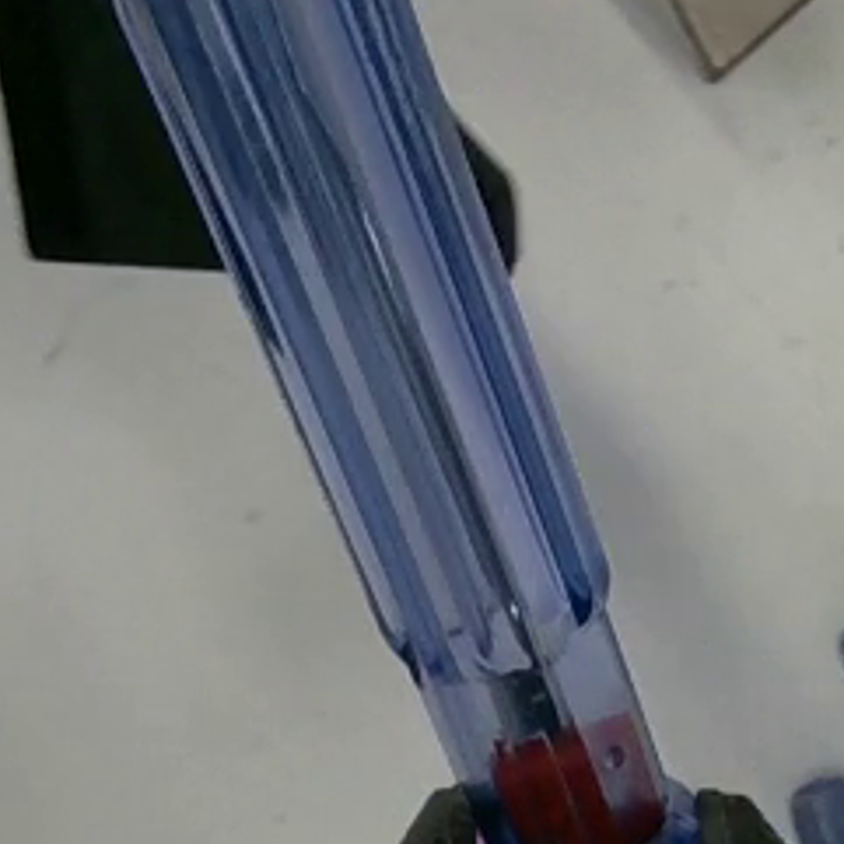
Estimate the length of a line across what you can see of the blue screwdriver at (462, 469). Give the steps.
Actual span ≈ 2.1 cm
Edges: (338, 520), (559, 431)
Apparent span = sqrt((559 - 338)^2 + (520 - 431)^2) = 238 px
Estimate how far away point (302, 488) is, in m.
0.411
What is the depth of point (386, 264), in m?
0.108
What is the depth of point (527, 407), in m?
0.118
